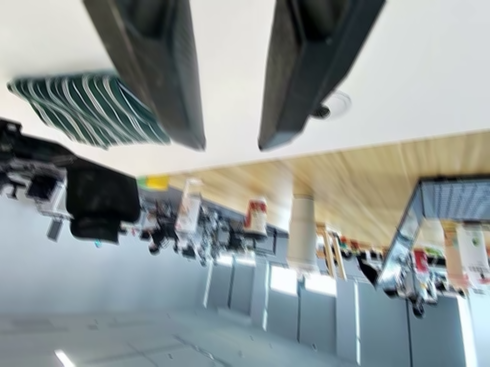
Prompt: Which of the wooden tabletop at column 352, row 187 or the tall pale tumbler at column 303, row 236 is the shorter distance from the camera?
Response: wooden tabletop

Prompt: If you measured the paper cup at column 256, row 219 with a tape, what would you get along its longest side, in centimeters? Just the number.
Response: 13.2

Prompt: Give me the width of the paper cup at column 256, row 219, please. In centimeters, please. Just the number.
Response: 6.8

